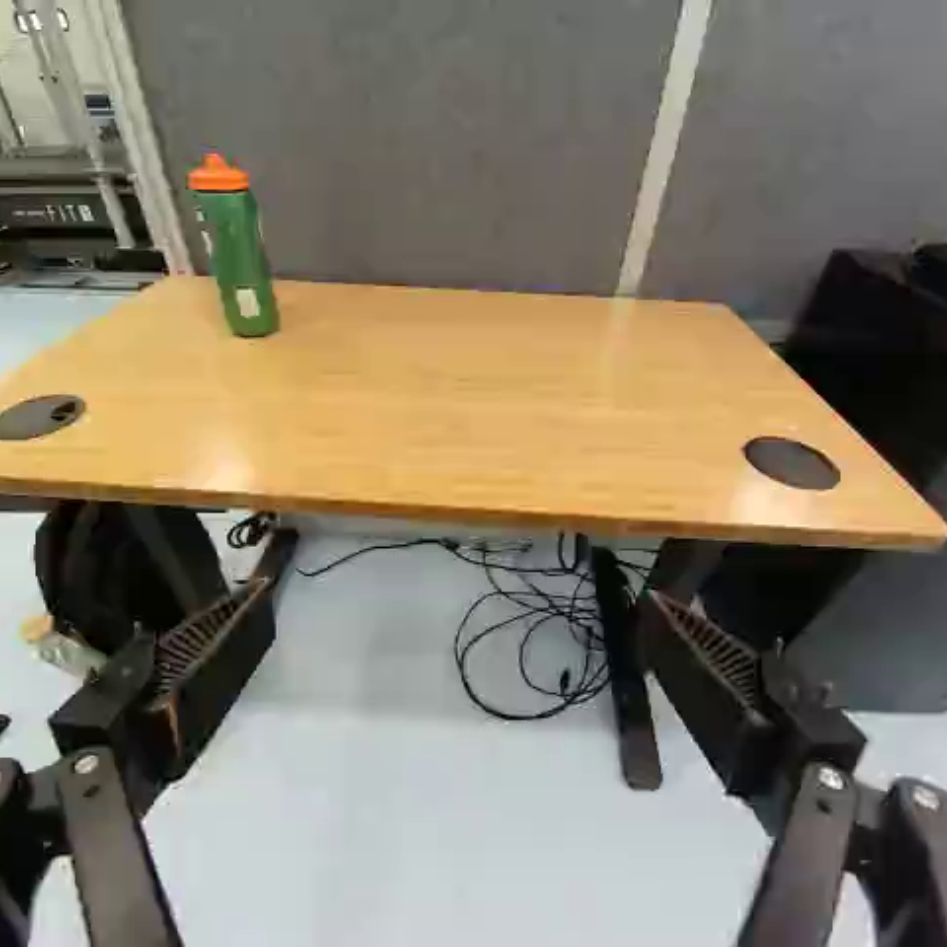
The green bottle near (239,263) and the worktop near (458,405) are 36.1 centimeters apart.
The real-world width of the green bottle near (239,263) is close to 7.0 centimeters.
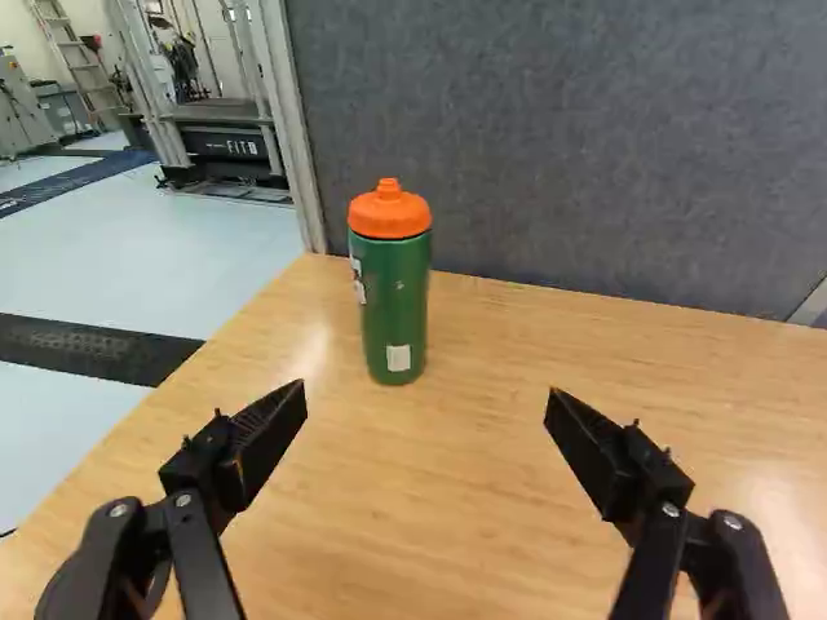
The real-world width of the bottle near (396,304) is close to 6.6 centimeters.
